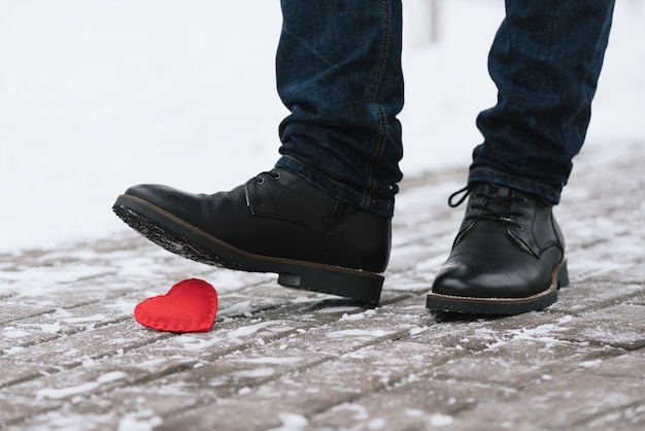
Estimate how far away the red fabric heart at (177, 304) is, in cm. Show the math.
Opposite edges: (134, 307), (218, 306)
Physical size ≈ 8.4 cm
Size in the image = √((218 − 134)² + (307 − 306)²) = 84 px
Focal length ≈ 2080 px
Depth = focal length × physical size / size in the image = 2080 × 8.4 / 84 = 208.0 cm
